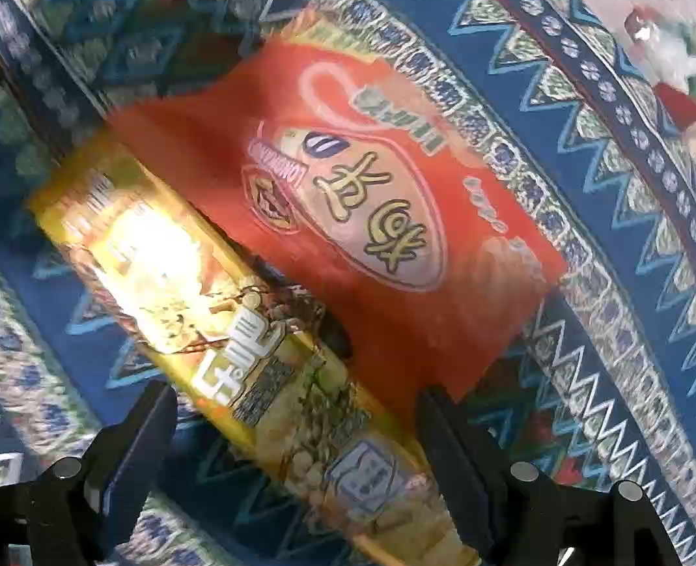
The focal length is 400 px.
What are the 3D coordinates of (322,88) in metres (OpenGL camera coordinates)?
(-0.007, 0.064, -0.122)

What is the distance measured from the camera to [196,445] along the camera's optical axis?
0.412 ft

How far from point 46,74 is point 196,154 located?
0.320ft

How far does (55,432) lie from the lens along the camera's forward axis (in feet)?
0.36

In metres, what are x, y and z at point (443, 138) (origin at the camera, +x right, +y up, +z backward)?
(0.031, 0.046, -0.121)

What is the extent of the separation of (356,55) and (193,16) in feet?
0.25

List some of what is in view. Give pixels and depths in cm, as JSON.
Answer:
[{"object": "yellow snack pack", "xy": [246, 362], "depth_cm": 10.8}, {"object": "orange chip bag", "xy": [375, 204], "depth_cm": 11.1}, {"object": "patterned counter", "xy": [604, 191], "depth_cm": 15.8}]

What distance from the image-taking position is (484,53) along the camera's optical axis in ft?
0.51

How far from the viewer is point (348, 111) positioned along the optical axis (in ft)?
0.39

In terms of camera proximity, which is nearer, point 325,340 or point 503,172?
point 325,340

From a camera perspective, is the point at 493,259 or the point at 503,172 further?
the point at 503,172

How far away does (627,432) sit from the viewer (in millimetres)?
162

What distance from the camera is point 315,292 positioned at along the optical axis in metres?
0.12

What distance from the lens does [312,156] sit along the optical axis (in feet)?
0.35

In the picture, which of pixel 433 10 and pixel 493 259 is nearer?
pixel 493 259

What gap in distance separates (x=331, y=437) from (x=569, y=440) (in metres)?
0.12

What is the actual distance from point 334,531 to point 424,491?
1.78 inches

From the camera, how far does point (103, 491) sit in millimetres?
59
